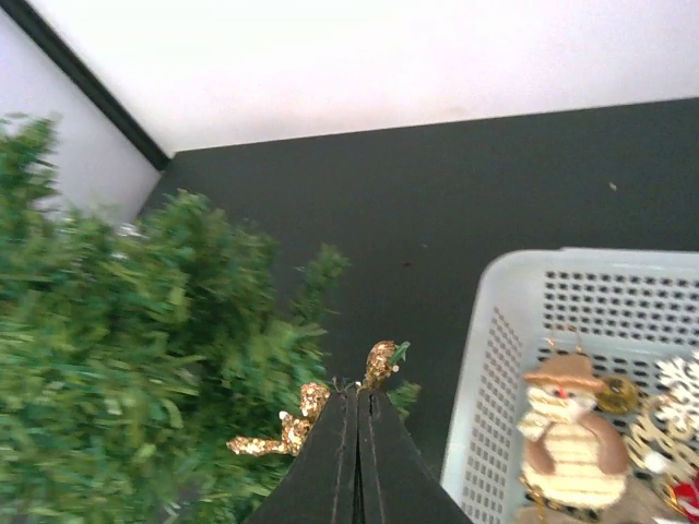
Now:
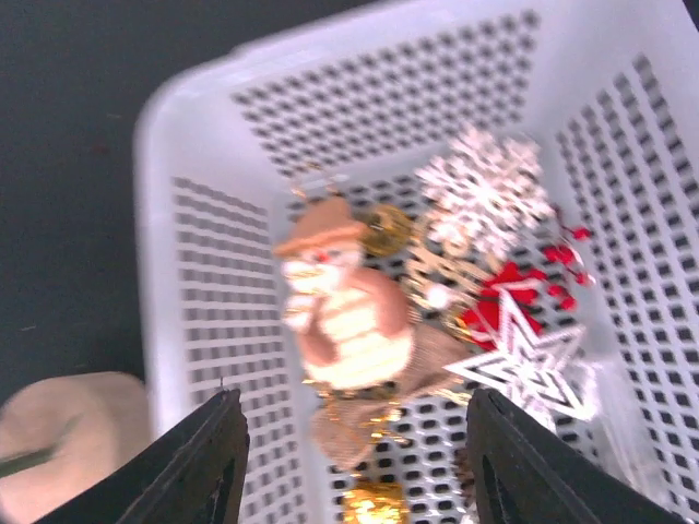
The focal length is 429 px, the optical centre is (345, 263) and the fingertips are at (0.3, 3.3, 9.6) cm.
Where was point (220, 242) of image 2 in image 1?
[500, 355]
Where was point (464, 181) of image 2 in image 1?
[697, 383]
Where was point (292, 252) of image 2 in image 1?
[536, 381]
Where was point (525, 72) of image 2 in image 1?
out of view
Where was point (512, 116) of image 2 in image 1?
out of view
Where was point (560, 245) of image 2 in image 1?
out of view
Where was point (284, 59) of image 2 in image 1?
[593, 263]
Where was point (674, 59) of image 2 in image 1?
out of view
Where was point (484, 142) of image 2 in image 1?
out of view
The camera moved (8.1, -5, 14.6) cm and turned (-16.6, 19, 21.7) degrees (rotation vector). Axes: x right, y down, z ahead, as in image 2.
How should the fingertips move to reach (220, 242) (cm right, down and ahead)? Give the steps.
Same point in image 1: (500, 355)
Lens distortion: small
With the camera's turn undone = (500, 355) rotated by (16.6, -19, -21.7) degrees = (352, 196)
Shift in x = 352 - 220 = 132 px
Pixels from centre = 352 - 345 = 7 px
Depth = (focal length * move right - pixels from centre * move ahead) / shift = (429 * 8.1 - 7 * 14.6) / 132 = (3474.9 - 102.2) / 132 = 3372.7 / 132 = 25.6 cm
Right of the camera = (x - centre x) * depth / focal length = (220 - 345) * 25.6 / 429 = -7.5 cm
Down from the camera = (y - centre y) * depth / focal length = (242 - 263) * 25.6 / 429 = -1.3 cm
From the fingertips = (right, down, depth) - fingertips = (-7.5, -1.3, 25.6) - (0.3, 3.3, 9.6) = (-7.8, -4.6, 16.0) cm
Between the fingers? no
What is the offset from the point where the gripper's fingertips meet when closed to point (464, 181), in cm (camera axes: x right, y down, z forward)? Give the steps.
Same point in image 1: (697, 383)
Lens distortion: too large to triangulate
Depth by eye: about 27.4 cm
Right of the camera = (x - centre x) * depth / focal length = (464 - 345) * 27.4 / 429 = 7.6 cm
Down from the camera = (y - centre y) * depth / focal length = (181 - 263) * 27.4 / 429 = -5.2 cm
From the fingertips = (right, down, depth) - fingertips = (7.6, -5.2, 27.4) - (0.3, 3.3, 9.6) = (7.3, -8.5, 17.8) cm
Between the fingers? no
